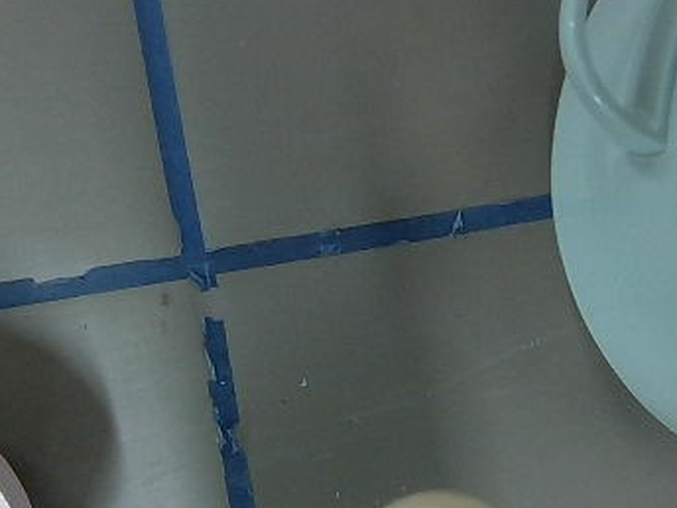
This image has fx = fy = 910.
Assess if the surface at (323, 10) is at a larger distance from the camera than the surface at (670, 14). (Y/N)
Y.
What's the distance from my viewpoint to the surface at (193, 50)? Reply in plain English.
The surface at (193, 50) lies at roughly 0.351 m from the camera.
Say the depth of the surface at (207, 270). Reply in plain English.
The surface at (207, 270) has a depth from the camera of 0.358 m.
Work out how far the surface at (370, 140) is from the camera's viewpoint. Reply in plain English.
The estimated depth of the surface at (370, 140) from the camera is 0.359 m.
What is the distance between the camera and the surface at (215, 203)? Reply in plain English.
By my estimate, the surface at (215, 203) is 0.356 m from the camera.
